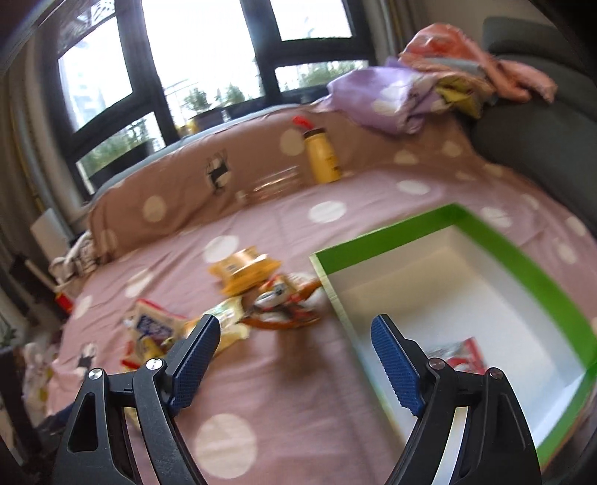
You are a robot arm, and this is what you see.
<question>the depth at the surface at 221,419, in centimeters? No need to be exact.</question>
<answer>About 17 cm</answer>
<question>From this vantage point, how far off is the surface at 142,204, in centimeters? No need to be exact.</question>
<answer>About 49 cm</answer>
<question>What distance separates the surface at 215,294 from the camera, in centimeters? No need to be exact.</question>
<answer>About 31 cm</answer>
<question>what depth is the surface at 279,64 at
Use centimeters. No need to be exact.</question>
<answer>About 87 cm</answer>
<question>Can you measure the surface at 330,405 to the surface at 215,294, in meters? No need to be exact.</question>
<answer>About 0.22 m</answer>
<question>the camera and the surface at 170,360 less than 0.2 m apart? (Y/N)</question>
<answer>Y</answer>
